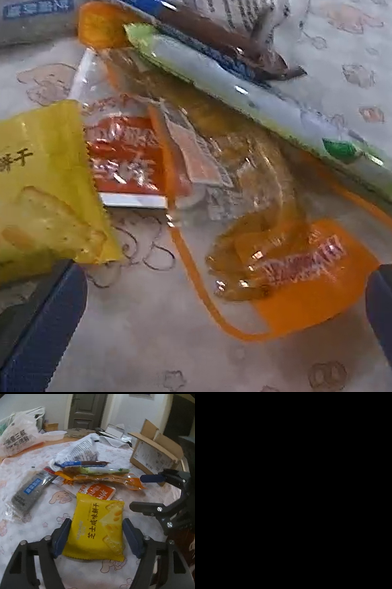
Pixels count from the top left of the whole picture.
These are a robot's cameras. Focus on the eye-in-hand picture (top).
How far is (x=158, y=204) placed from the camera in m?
0.15

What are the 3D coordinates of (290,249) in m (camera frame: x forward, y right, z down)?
(0.126, 0.029, 0.017)

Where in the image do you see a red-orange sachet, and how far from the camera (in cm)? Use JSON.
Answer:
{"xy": [122, 162], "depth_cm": 16.4}

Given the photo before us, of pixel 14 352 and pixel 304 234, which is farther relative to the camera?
pixel 304 234

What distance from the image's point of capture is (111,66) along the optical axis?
177 millimetres

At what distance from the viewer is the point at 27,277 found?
137 mm

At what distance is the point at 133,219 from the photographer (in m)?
0.16

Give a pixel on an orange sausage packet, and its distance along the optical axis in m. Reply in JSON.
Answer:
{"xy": [276, 258], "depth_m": 0.123}

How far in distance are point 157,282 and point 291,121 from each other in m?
0.08

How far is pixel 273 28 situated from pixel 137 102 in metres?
0.07

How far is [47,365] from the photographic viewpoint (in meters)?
0.09

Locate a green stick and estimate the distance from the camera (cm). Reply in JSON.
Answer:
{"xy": [276, 109], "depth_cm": 15.3}

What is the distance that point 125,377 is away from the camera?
12.5 centimetres

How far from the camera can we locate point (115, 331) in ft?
0.44

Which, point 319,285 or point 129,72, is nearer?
point 319,285

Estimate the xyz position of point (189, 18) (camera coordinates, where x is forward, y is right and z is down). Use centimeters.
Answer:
(16.5, -0.4, -7.5)

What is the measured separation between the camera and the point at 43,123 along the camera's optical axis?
0.15 meters

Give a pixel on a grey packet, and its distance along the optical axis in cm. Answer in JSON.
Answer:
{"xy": [14, 18], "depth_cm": 21.2}

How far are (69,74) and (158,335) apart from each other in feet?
0.46

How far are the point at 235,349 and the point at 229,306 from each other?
16 mm

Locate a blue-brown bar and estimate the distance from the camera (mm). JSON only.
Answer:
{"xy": [197, 23], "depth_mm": 163}

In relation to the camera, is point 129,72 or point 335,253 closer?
point 335,253
